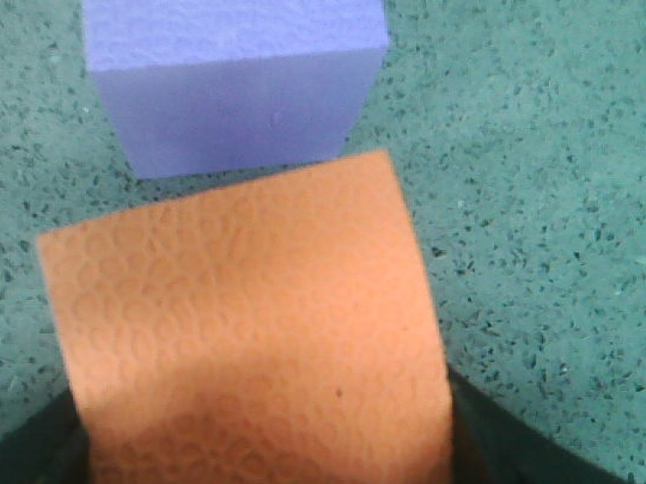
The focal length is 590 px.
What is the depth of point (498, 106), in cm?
18.2
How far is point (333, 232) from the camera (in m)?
0.096
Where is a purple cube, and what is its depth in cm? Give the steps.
Location: (212, 84)
Endpoints: (98, 89), (369, 89)
Span in pixels = 369 - 98 = 271 px
Physical span ~ 5.9 cm
Distance from the camera = focal length * physical span / span in pixels = 590 * 5.9 / 271 = 12.8 cm
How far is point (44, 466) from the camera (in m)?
0.076
